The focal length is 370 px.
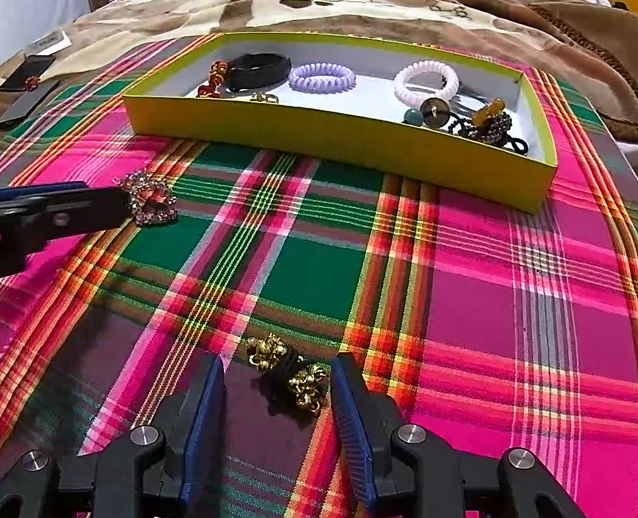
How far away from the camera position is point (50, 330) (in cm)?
13.7

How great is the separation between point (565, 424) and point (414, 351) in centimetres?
7.1

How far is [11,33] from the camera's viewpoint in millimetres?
1134

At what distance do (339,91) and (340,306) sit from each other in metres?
0.194

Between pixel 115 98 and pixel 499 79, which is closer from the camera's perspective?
pixel 499 79

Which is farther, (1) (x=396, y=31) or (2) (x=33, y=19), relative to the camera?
(2) (x=33, y=19)

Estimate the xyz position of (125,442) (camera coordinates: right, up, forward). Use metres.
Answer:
(-0.042, -0.041, 0.068)

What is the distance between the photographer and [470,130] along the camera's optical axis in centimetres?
22.0

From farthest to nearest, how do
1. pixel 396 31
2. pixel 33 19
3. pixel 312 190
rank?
pixel 33 19
pixel 396 31
pixel 312 190

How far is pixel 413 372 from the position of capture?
129 millimetres

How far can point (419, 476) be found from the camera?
6.7 centimetres

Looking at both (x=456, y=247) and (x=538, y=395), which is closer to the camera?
(x=538, y=395)

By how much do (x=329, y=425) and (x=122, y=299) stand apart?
10.4 cm

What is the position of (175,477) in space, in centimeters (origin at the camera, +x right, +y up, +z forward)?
(-2.9, -4.6, 6.4)

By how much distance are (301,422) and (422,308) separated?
6.6 cm

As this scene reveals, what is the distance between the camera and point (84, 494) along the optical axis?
0.056 meters

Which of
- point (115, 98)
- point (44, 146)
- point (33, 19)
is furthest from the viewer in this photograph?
point (33, 19)

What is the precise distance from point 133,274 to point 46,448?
0.294ft

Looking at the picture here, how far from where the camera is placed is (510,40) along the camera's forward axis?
1.996ft

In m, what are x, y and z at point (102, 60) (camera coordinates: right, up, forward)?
(-0.421, 0.409, 0.584)

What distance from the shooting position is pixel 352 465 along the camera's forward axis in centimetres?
8.4

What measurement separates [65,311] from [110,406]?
0.058 m

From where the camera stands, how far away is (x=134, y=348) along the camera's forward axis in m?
0.134
